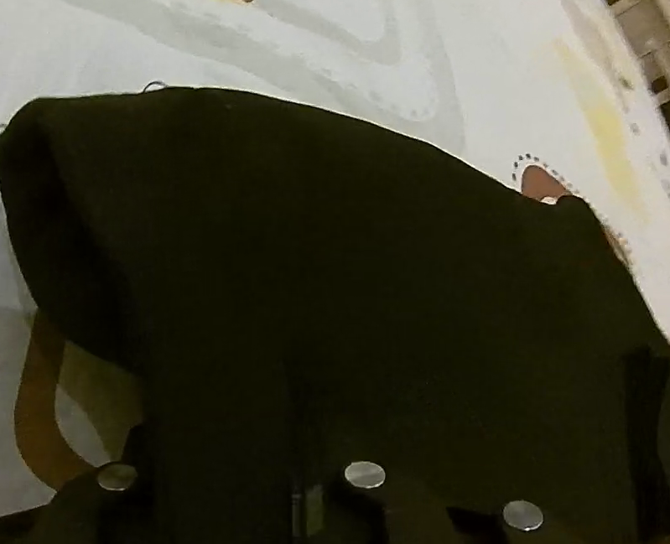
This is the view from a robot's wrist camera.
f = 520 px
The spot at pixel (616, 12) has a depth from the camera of 77 inches.
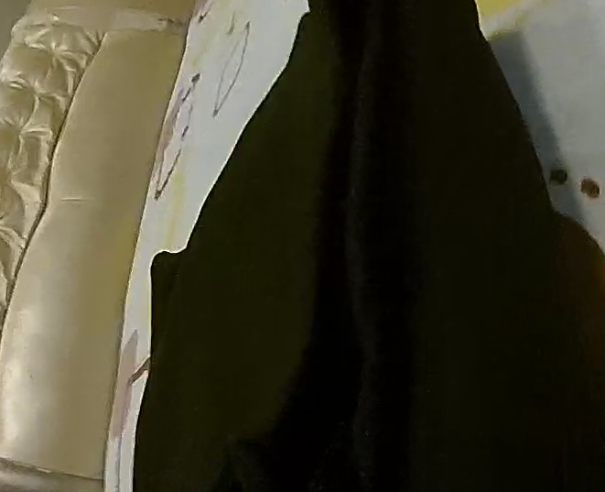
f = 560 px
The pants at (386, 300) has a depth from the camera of 4 inches.
